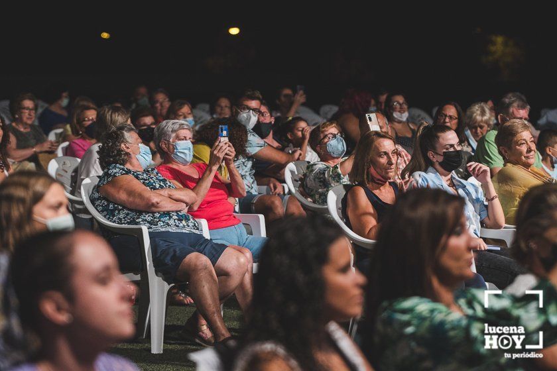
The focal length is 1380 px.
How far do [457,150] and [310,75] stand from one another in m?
19.6

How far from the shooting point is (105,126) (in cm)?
1059

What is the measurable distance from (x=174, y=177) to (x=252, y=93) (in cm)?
404

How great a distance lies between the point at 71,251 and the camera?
3233mm

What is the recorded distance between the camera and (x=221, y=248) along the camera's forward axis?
25.8ft

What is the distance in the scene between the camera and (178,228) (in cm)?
797

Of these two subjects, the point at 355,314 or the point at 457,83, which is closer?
the point at 355,314

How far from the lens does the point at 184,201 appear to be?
810cm

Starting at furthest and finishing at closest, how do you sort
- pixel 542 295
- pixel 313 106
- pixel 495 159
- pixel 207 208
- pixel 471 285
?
1. pixel 313 106
2. pixel 495 159
3. pixel 207 208
4. pixel 471 285
5. pixel 542 295

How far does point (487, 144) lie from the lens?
11.4 m

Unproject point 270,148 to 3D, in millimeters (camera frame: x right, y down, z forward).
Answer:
(-63, -305, 11437)

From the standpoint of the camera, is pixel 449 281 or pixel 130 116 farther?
pixel 130 116

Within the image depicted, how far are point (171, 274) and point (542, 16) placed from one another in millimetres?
18660

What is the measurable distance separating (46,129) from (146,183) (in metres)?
8.11

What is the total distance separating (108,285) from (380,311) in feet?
2.93

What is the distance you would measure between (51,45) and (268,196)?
56.0 ft

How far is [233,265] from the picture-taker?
25.8 ft

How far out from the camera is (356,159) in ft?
26.5

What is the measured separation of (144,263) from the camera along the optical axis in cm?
780

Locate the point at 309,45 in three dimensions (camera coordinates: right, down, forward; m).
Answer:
(0.64, -2.84, 27.99)

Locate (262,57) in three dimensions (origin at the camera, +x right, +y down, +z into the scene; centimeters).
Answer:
(-32, -260, 2815)

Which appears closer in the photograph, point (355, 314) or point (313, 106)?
point (355, 314)

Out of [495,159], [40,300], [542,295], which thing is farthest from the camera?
[495,159]
